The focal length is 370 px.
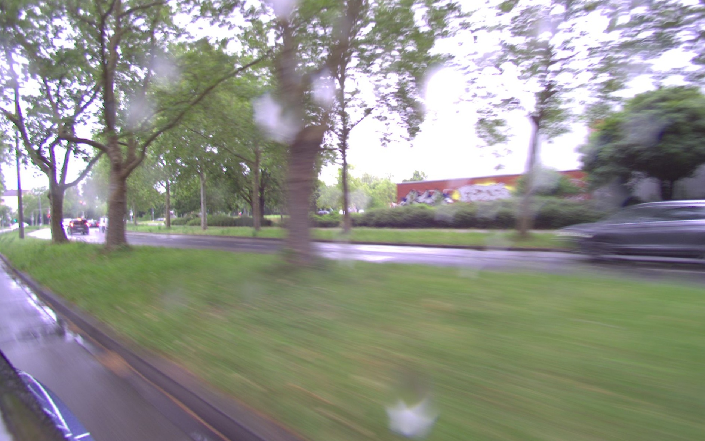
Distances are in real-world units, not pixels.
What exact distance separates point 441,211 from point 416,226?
224 cm

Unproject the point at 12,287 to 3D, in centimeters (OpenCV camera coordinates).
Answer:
(-1045, 200, 1134)

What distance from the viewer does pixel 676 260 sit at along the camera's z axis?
9.43 m

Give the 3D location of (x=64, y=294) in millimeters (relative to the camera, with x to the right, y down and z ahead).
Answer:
(-6600, 1656, 8459)

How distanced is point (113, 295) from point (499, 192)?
28942mm

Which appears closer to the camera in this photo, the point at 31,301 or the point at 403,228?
the point at 31,301

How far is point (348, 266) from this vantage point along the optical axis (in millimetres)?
9308

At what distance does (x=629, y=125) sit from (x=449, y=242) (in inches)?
453

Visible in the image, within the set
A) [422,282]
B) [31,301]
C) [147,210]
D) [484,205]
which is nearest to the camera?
[422,282]

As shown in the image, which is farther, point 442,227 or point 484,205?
point 484,205

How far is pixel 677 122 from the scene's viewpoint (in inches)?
703

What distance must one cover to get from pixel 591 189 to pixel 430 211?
10.7 m

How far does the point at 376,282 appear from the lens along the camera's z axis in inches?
291

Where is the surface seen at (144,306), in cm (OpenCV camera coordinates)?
(-751, 304, 1341)

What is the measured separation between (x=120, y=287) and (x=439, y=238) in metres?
16.5

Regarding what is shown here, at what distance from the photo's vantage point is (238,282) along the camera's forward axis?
814cm

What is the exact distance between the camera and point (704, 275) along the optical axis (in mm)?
9172

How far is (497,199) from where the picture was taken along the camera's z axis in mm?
30783

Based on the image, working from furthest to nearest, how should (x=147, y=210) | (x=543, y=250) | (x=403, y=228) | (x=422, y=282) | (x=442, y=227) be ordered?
(x=147, y=210), (x=403, y=228), (x=442, y=227), (x=543, y=250), (x=422, y=282)

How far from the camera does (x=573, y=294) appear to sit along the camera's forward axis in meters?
5.89

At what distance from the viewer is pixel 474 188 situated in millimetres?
31883

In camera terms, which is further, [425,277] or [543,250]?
[543,250]

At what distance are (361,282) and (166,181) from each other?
1572 inches
